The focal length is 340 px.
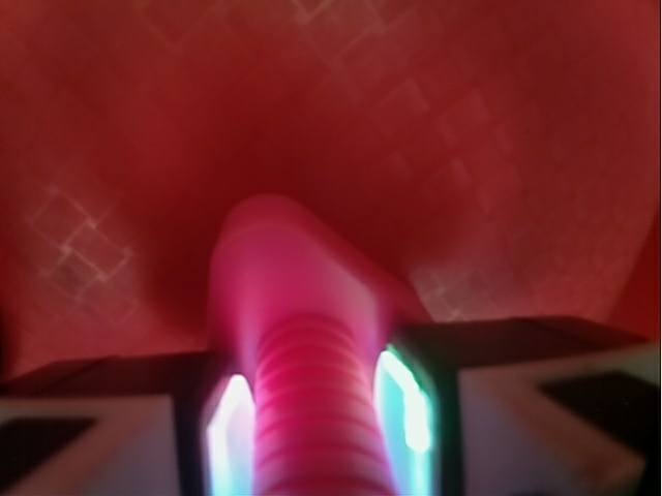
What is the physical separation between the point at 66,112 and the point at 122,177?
0.013 metres

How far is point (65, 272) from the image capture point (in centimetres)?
6.0

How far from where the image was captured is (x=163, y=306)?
0.213ft

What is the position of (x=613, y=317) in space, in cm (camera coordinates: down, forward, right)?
(1.6, 8.0, 7.6)

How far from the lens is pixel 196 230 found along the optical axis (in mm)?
60

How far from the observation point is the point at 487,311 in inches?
2.93

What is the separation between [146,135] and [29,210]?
0.025 meters

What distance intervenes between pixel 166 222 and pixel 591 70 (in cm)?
8.0

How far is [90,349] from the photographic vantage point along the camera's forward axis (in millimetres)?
67

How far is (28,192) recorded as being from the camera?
0.053 metres

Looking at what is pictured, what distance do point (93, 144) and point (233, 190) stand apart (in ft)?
0.075

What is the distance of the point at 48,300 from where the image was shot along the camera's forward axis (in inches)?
2.43

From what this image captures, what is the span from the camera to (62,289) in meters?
0.061

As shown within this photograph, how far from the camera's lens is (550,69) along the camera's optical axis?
0.054 metres

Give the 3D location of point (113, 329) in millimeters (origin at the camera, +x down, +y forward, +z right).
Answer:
(15, 66, -40)

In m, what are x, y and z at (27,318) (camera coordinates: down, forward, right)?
(0.013, 0.063, -0.057)

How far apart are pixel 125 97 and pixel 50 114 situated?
12 millimetres

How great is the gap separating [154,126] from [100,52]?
13 mm
